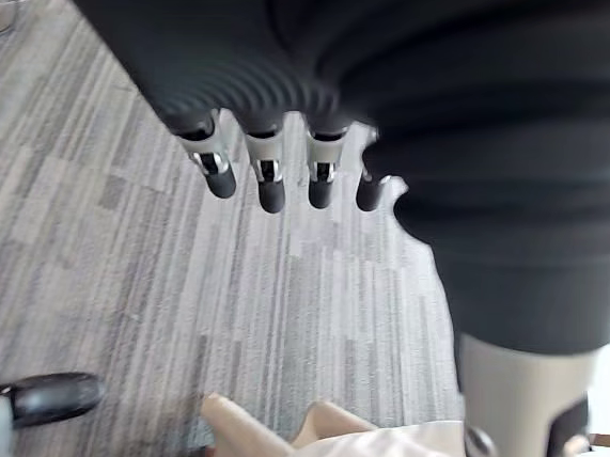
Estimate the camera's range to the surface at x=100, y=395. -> 18.6in.
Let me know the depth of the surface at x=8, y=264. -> 18.9in.
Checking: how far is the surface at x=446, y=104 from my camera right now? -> 1.7in.
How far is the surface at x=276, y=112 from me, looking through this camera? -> 3.1in.
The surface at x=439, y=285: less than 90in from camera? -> Yes.
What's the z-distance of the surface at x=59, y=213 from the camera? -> 21.3in.
